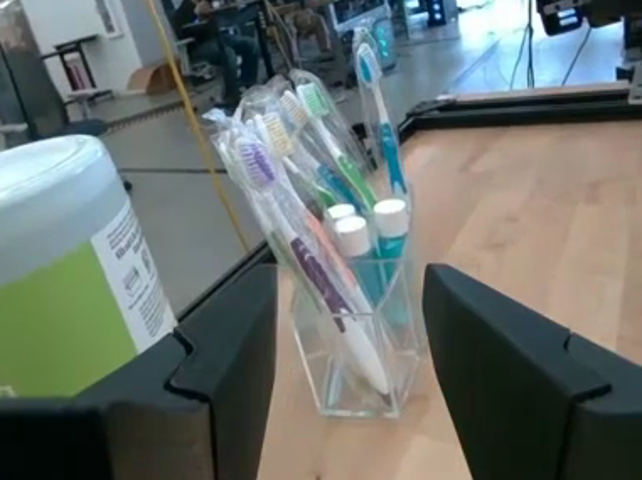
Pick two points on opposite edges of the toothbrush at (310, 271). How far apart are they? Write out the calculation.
True size ≈ 17.0 cm
Edge pixels: (239, 144), (380, 394)
Size in pixels = sqrt((380 - 239)^2 + (394 - 144)^2) = 287 px
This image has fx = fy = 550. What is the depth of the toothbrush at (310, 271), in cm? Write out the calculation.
Distance from the camera = focal length * true size / size in pixels = 550 * 17.0 / 287 = 32.6 cm
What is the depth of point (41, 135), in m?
3.475
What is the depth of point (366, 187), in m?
0.445
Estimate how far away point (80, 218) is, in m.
0.215
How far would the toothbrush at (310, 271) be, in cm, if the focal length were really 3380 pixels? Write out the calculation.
Distance from the camera = focal length * true size / size in pixels = 3380 * 17.0 / 287 = 200.2 cm
